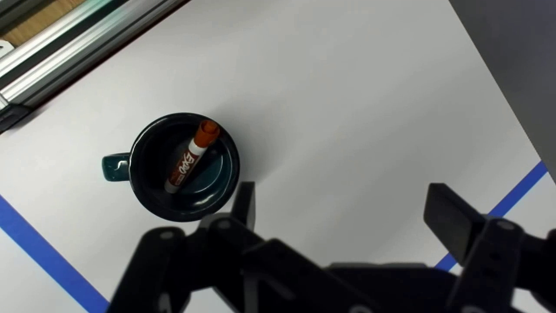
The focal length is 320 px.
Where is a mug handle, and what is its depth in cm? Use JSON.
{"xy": [117, 167], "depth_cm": 30.4}
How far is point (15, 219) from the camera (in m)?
0.355
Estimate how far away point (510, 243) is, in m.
0.099
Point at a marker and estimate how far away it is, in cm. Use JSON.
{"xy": [190, 158], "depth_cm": 31.7}
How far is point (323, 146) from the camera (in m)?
0.432
